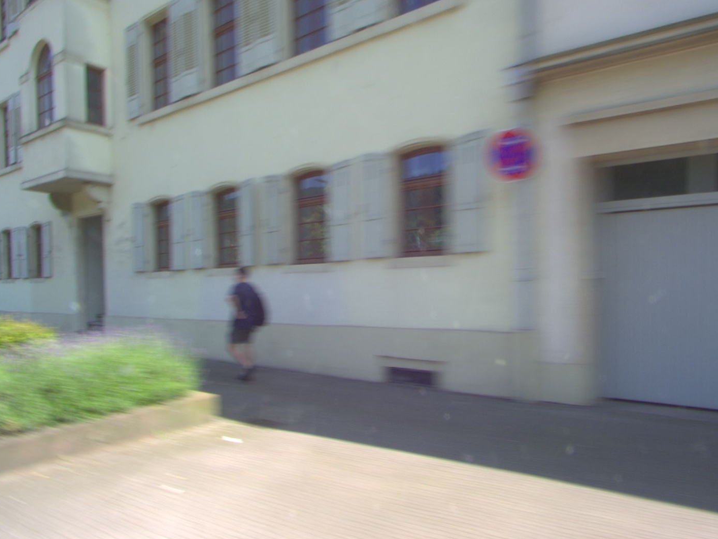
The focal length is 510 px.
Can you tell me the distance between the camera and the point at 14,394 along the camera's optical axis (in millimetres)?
4289

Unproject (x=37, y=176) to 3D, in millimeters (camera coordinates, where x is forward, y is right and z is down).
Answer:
(12548, -7654, -2116)

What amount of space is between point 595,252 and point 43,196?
582 inches

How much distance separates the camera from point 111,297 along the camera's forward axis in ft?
40.6

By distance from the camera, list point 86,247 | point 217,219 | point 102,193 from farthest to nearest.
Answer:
point 86,247, point 102,193, point 217,219

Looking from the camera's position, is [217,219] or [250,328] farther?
[217,219]

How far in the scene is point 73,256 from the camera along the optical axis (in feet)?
44.6

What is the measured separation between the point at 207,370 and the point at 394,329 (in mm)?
3650

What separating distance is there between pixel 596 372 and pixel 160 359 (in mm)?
4851

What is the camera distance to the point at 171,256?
36.6 feet

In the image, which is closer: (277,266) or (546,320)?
(546,320)

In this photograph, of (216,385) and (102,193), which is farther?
(102,193)

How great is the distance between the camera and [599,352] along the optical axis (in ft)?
19.0

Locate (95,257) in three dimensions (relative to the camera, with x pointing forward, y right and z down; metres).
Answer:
(13.90, -7.04, -0.29)

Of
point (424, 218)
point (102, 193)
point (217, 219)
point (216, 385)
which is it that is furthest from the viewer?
point (102, 193)

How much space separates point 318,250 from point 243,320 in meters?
1.69

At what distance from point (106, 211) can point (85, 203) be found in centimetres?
125

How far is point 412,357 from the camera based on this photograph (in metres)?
6.97

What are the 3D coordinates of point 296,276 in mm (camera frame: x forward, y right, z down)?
(8464, -1022, 109)

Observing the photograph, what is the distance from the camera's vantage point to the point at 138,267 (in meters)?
11.5

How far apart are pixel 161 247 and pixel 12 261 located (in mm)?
8583

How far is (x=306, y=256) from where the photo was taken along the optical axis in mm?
8848

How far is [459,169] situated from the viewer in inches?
257
